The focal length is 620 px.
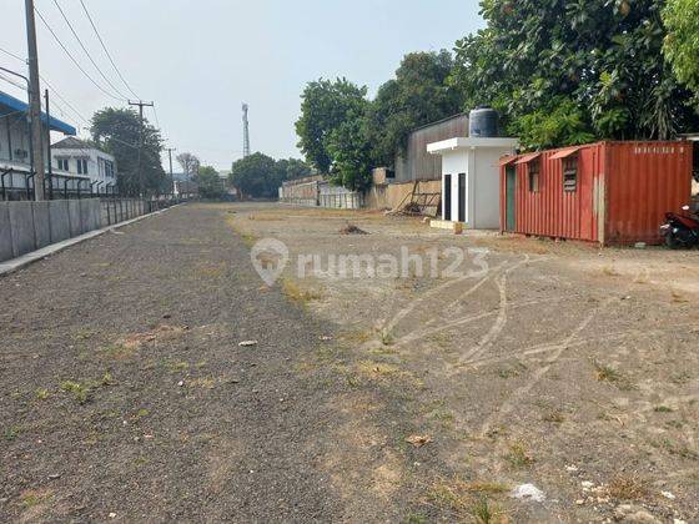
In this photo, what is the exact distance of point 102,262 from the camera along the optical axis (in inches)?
575

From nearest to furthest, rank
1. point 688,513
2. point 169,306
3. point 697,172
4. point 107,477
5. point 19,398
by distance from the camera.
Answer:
point 688,513 → point 107,477 → point 19,398 → point 169,306 → point 697,172

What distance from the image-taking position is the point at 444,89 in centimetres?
4029

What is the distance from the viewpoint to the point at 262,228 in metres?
27.1

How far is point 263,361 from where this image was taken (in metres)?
5.87

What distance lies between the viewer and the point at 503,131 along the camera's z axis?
24346 millimetres

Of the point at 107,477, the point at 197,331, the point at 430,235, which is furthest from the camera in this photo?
the point at 430,235

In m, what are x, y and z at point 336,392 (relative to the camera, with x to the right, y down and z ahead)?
(-0.10, 1.03, 4.91)

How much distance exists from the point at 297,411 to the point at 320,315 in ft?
11.6

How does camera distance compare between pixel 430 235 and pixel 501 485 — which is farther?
pixel 430 235

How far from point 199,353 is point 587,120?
1642 cm

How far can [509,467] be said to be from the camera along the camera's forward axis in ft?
11.6

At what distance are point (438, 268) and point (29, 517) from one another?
9.84 meters

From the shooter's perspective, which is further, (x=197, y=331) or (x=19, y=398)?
(x=197, y=331)

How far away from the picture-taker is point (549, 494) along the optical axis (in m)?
3.21

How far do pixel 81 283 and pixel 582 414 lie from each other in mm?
9345

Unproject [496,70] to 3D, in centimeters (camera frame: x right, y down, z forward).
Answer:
(526, -686, 2211)

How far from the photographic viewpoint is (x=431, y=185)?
112 ft

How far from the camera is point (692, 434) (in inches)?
154

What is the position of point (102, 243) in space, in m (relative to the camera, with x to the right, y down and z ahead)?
(-7.94, -0.58, 20.33)

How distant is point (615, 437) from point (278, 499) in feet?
7.14

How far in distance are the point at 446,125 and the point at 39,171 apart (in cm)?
1883

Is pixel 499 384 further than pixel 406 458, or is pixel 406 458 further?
pixel 499 384
